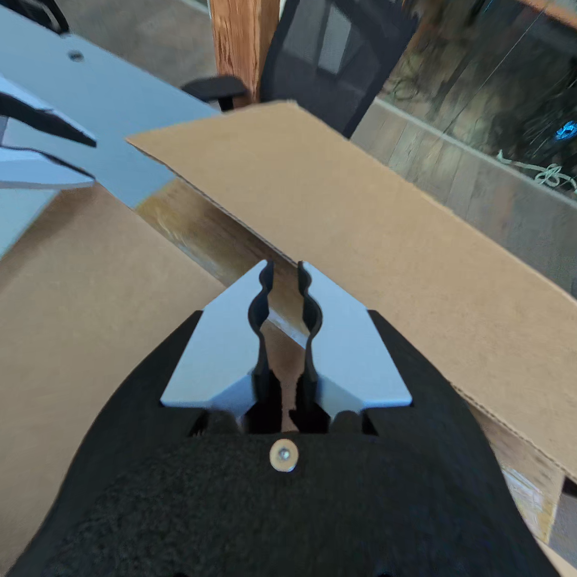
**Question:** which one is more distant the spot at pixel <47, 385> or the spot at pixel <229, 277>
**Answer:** Farther: the spot at pixel <229, 277>

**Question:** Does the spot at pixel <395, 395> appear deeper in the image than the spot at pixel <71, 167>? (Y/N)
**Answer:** N

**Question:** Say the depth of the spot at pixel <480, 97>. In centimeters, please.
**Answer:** Roughly 218.4 centimetres from the viewpoint.

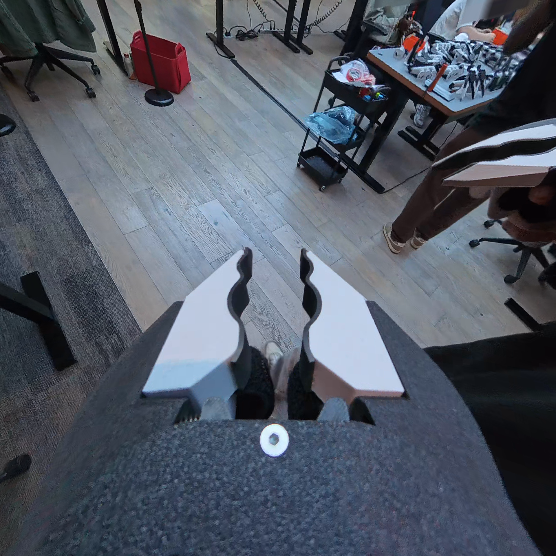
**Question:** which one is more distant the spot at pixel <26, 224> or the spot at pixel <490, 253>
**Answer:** Farther: the spot at pixel <490, 253>

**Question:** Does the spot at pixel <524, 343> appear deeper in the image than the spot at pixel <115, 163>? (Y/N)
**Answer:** N

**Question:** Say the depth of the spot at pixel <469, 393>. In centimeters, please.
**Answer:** Roughly 22.2 centimetres from the viewpoint.

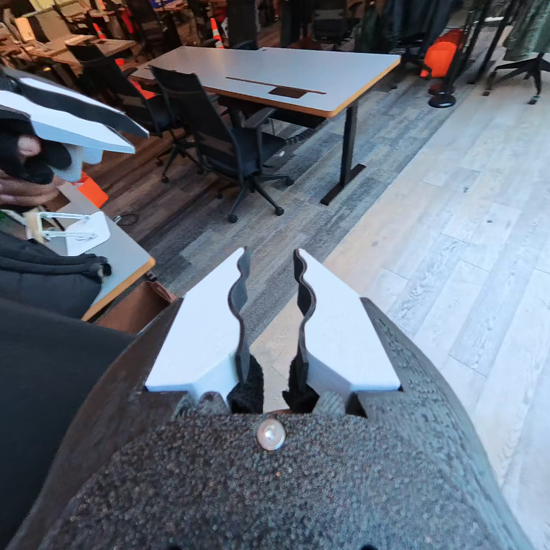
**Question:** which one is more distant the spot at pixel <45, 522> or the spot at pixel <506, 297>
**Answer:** Farther: the spot at pixel <506, 297>

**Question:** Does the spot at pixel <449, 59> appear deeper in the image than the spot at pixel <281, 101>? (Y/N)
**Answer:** Y

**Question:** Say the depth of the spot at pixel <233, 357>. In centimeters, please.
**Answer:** Roughly 7.1 centimetres from the viewpoint.

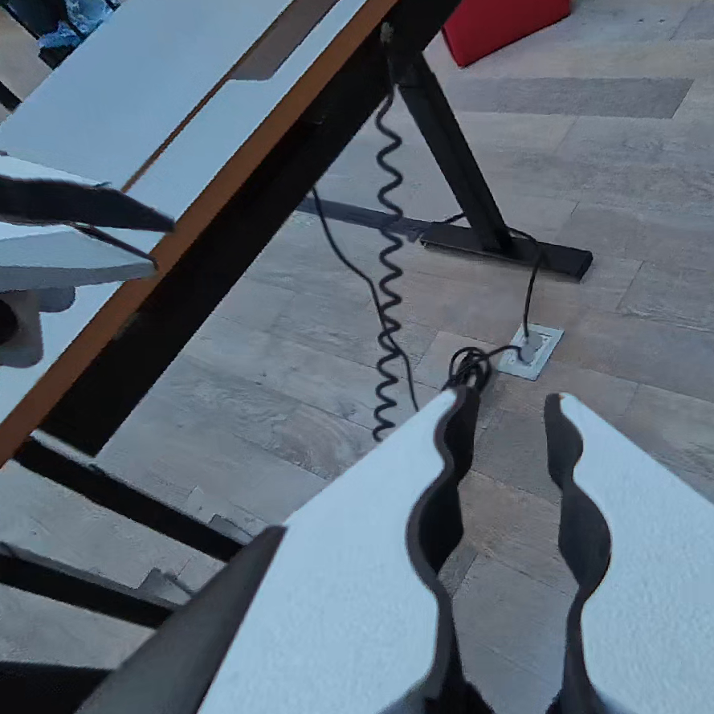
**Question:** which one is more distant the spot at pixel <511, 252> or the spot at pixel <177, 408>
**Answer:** Farther: the spot at pixel <177, 408>

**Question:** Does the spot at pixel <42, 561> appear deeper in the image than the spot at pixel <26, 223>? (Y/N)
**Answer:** Y

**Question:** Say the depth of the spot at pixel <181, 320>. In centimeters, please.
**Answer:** Roughly 98.0 centimetres from the viewpoint.

